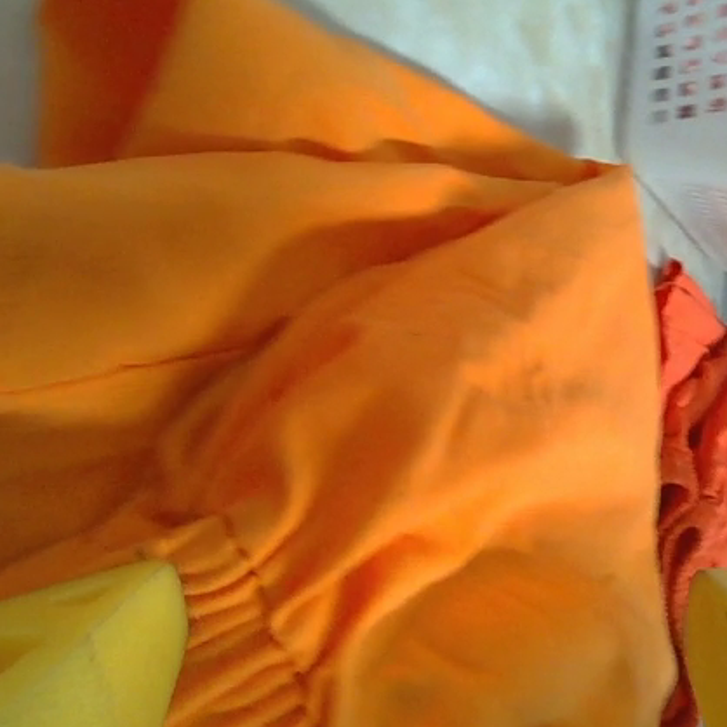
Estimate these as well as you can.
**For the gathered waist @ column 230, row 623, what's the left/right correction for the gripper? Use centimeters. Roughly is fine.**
left by 3 cm

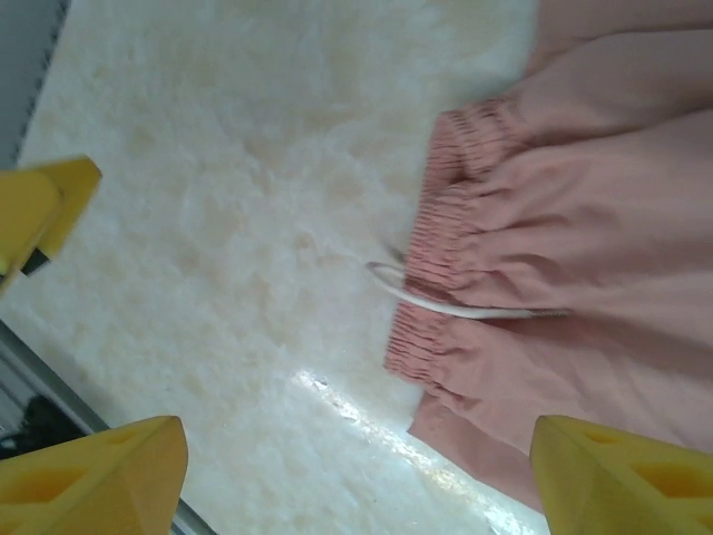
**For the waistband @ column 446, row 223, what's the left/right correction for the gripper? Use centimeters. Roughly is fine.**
right by 5 cm

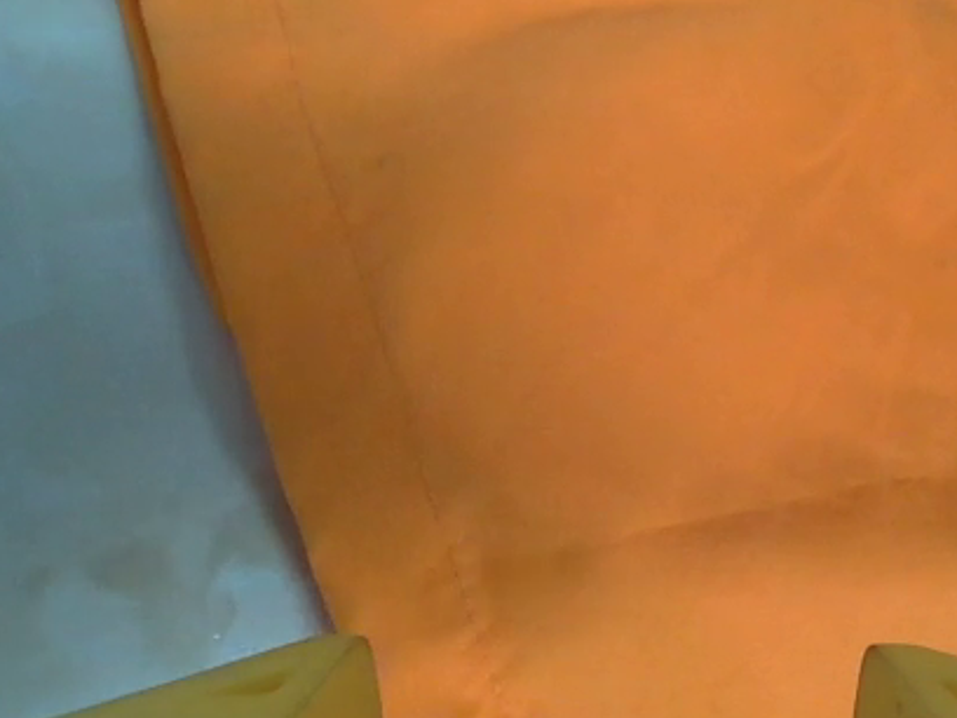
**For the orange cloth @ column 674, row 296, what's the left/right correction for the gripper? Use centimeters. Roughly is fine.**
right by 1 cm

